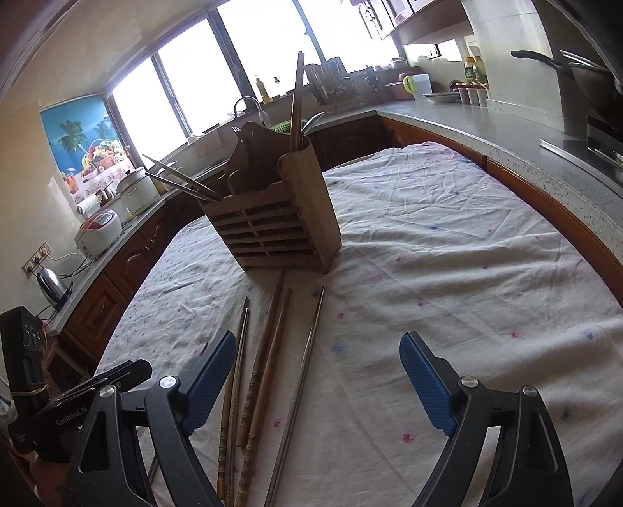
> camera to point (217, 412) distance pls
167 millimeters.
> From where this photo was taken, how far away is point (324, 314)?
218 millimeters.
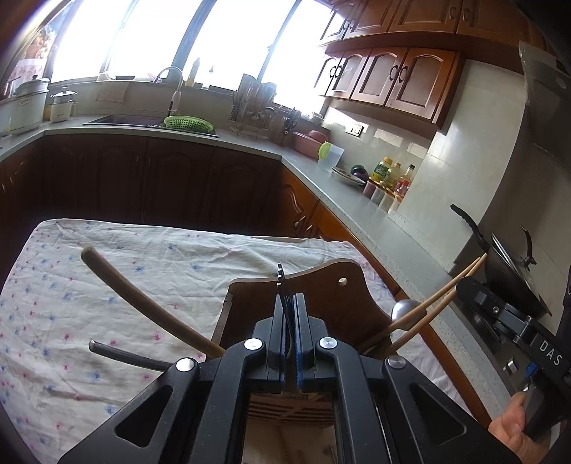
> camera to point (226, 246) distance pls
405 millimeters.
> From where this photo was taken, how far away is point (166, 198)?
1082 millimeters.
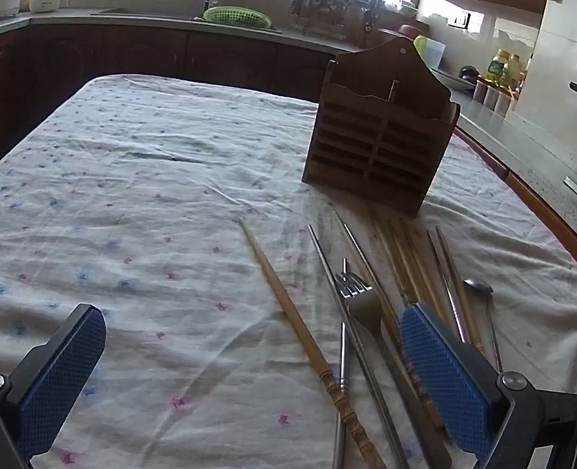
> camera to point (312, 447) distance pls
184 millimeters.
> From where this photo was taken, how far away is point (224, 231)?
322 millimeters.
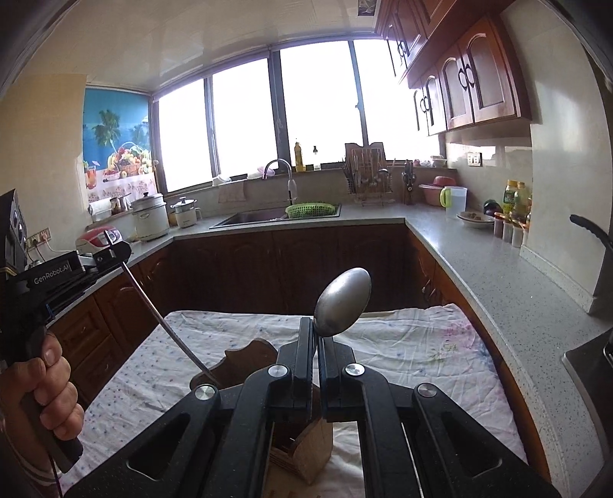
> camera to point (235, 125) distance pls
1586 millimeters.
> From where this photo was taken, how far away is point (145, 183)?
1631 millimeters.
